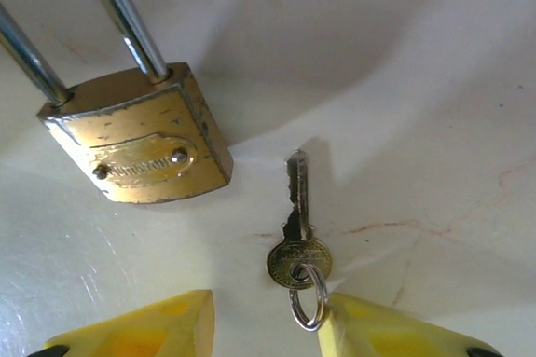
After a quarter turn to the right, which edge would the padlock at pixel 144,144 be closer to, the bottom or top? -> top
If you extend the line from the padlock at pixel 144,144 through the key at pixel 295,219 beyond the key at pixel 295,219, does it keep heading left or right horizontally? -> right
